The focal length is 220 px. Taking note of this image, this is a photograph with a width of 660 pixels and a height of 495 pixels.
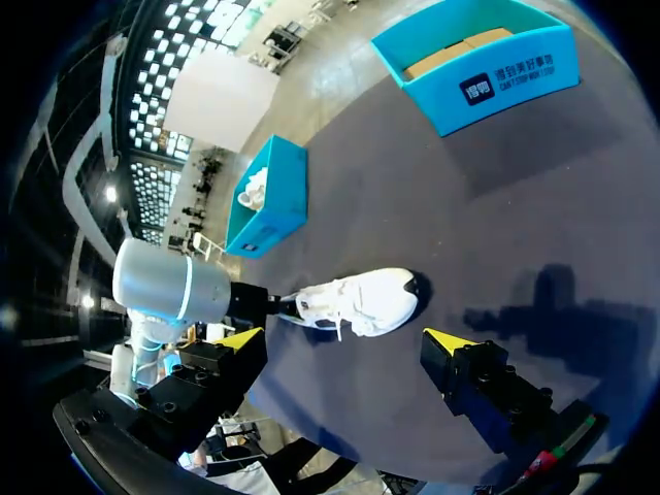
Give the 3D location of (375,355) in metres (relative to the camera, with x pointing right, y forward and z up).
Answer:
(0.058, 0.370, -0.189)

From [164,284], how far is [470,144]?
0.516 metres

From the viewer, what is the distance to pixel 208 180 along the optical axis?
6.427 m

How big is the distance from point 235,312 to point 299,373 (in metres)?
0.317

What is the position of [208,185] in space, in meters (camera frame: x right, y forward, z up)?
(-4.926, 6.491, 2.487)

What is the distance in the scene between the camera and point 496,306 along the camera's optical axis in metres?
0.241

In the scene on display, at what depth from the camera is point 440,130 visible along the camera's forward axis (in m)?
0.321

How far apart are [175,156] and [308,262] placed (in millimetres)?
8112

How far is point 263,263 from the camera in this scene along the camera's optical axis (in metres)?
0.784

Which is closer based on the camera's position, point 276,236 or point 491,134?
point 491,134

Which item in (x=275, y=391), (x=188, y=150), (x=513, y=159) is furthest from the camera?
(x=188, y=150)

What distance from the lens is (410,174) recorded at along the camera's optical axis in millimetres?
382

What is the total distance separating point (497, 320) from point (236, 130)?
6.603 m

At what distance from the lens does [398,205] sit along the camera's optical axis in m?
0.393

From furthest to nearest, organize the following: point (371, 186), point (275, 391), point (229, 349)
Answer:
point (275, 391) → point (371, 186) → point (229, 349)

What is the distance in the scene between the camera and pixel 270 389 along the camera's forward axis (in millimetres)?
632

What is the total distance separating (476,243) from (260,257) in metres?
0.750

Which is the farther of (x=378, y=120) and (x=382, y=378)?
(x=378, y=120)

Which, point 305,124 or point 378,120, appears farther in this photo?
point 305,124

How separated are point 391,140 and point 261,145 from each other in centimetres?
445.7

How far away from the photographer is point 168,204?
572.9cm

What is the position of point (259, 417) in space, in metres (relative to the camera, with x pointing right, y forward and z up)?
(-1.296, 2.419, -2.488)

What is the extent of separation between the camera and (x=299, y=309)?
373 millimetres
